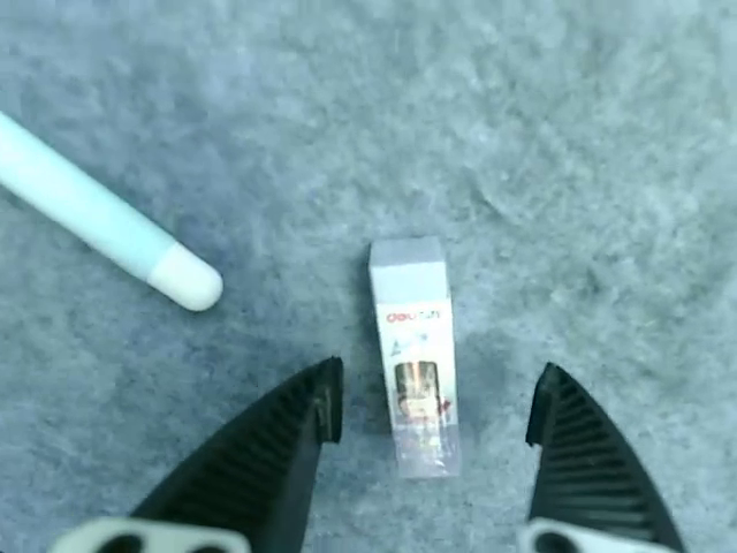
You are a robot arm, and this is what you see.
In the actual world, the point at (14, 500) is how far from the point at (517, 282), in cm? 17.7
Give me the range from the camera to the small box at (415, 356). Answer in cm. 12.0
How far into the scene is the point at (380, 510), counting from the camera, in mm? 169
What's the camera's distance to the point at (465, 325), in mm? 139
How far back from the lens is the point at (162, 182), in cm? 12.0
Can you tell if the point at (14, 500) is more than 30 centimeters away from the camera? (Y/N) N.
